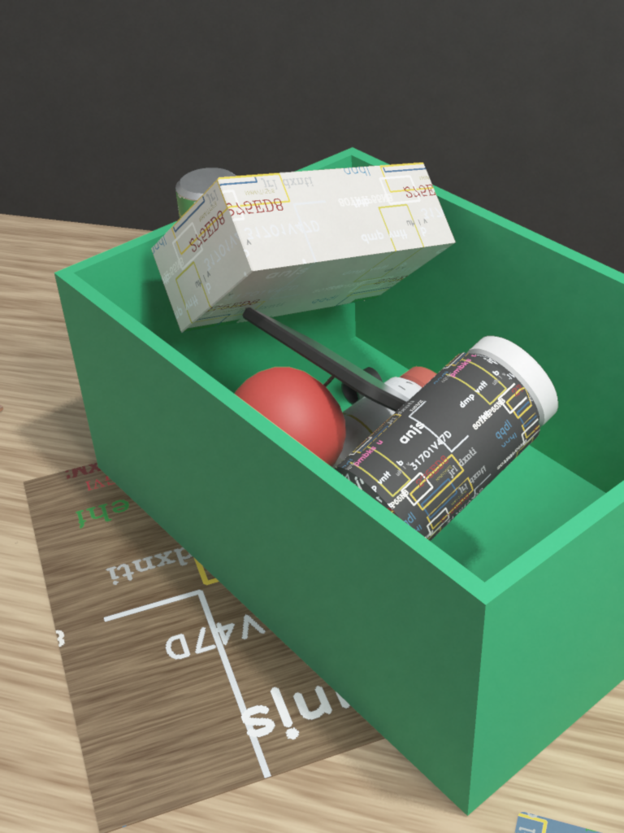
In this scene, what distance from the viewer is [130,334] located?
0.648 m

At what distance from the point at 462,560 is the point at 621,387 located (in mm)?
153

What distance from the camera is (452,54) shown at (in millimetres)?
1091

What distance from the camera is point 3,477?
807 mm

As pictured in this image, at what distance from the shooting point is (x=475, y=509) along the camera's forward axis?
0.753 m

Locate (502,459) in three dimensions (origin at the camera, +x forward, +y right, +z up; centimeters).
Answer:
(58.5, 10.3, -2.3)

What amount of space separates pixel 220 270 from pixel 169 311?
12.4cm

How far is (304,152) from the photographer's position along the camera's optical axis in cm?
120.8

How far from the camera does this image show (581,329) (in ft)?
2.322

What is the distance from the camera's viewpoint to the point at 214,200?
647 millimetres

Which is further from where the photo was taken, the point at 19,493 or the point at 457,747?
the point at 19,493

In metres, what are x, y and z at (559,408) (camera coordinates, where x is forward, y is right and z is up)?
(0.759, 0.174, 0.005)

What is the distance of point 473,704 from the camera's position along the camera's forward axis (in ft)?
1.699

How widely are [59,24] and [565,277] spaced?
29.56 inches

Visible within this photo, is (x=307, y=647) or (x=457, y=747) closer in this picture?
(x=457, y=747)

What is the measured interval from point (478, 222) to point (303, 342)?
0.174 metres
